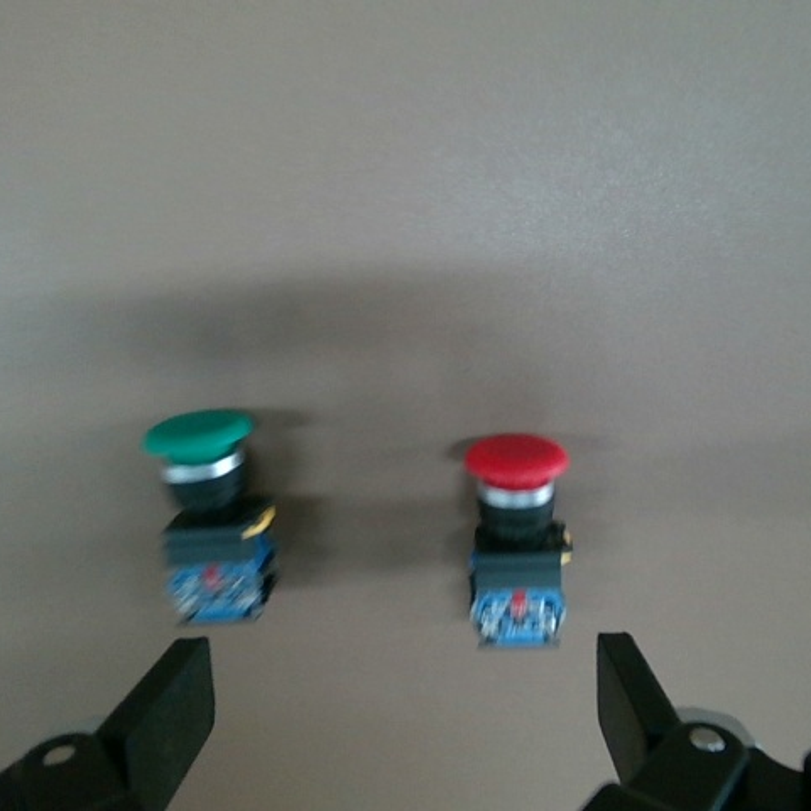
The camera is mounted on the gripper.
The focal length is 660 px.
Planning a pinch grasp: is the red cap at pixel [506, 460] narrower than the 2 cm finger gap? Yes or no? no
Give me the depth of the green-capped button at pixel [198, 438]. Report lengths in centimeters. approximately 24.5 cm
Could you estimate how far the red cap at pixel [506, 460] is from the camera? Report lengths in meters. approximately 0.250 m
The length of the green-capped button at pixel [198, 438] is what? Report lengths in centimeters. approximately 3.8 cm
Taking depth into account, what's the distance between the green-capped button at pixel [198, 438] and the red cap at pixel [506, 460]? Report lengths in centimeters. approximately 11.6 cm
